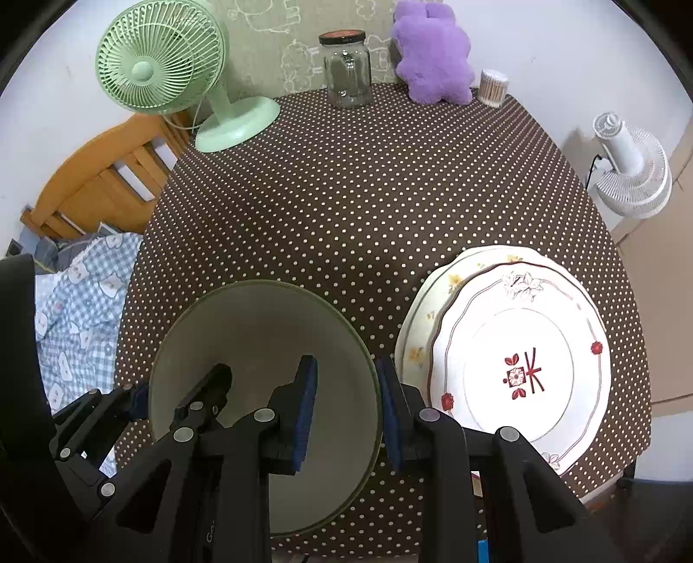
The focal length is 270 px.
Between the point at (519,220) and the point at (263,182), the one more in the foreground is the point at (519,220).
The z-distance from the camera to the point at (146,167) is 0.50 meters.
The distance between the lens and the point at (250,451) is 0.06 meters.
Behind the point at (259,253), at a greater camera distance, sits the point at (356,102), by 0.08 meters.
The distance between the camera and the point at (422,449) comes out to 0.07 meters.
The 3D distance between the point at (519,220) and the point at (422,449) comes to 0.29 meters.
